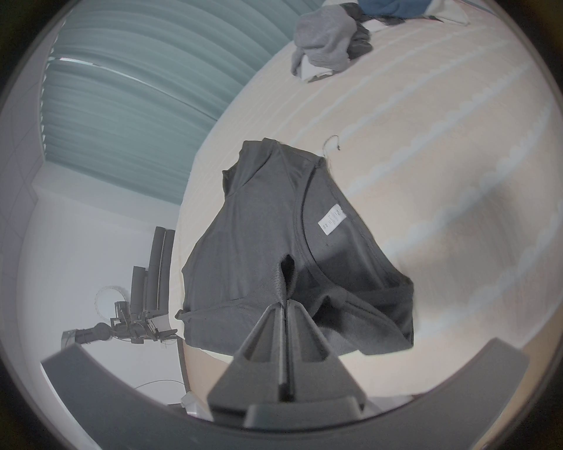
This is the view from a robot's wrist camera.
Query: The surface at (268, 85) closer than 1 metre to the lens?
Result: yes
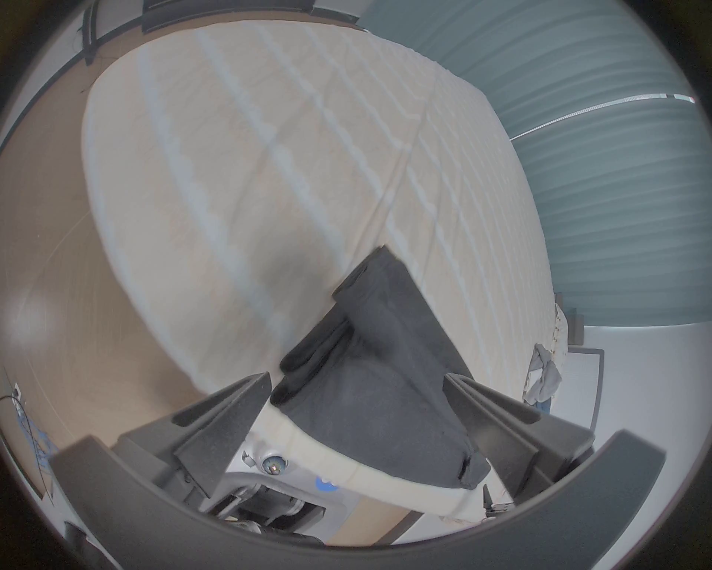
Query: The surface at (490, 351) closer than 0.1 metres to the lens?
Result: no
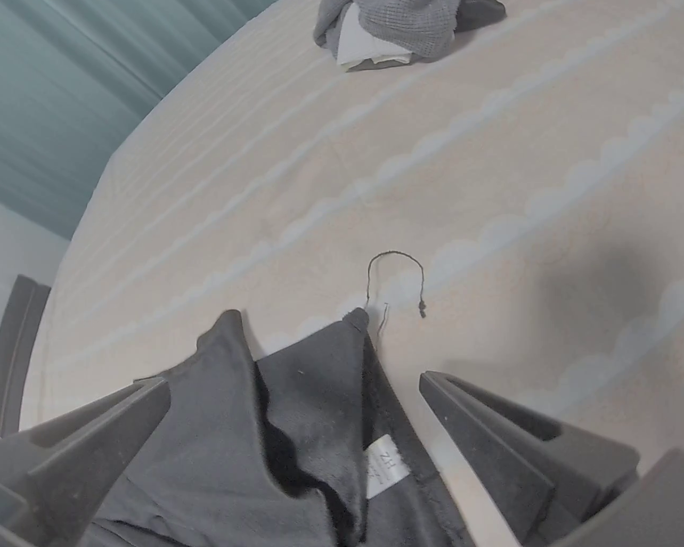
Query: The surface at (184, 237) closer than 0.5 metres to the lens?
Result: yes
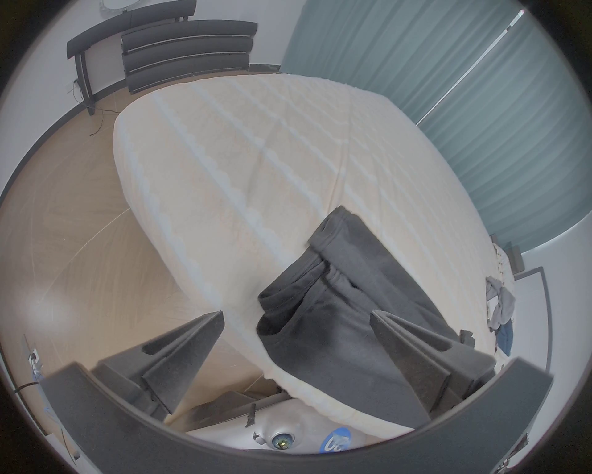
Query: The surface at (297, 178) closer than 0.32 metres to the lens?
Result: yes
